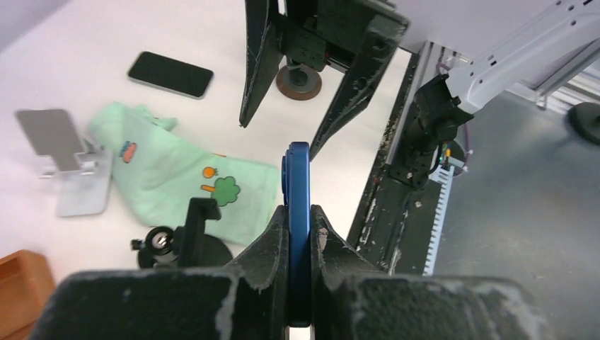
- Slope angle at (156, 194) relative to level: 26 degrees
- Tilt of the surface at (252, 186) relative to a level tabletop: 2 degrees
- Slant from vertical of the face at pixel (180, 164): 32 degrees
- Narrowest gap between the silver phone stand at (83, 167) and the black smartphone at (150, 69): 15 centimetres
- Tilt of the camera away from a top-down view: 27 degrees
